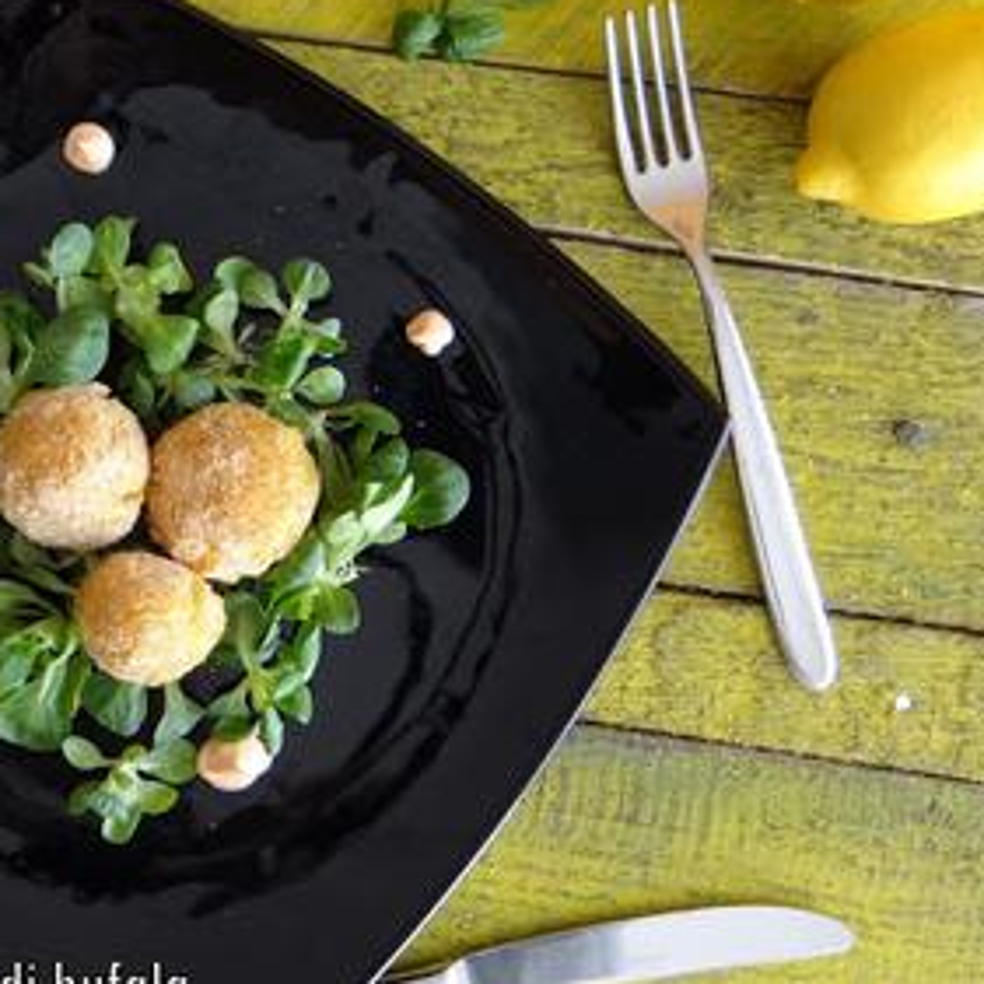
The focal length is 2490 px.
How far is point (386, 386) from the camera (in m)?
0.700
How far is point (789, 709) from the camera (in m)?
0.724
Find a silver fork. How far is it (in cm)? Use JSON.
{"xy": [681, 218], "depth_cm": 71.8}
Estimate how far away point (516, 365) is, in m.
0.698
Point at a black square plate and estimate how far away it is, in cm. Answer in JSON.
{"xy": [425, 607], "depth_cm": 69.9}
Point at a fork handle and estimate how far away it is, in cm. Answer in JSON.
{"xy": [768, 499], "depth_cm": 71.2}
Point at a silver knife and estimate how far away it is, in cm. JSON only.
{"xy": [611, 957], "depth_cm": 71.5}
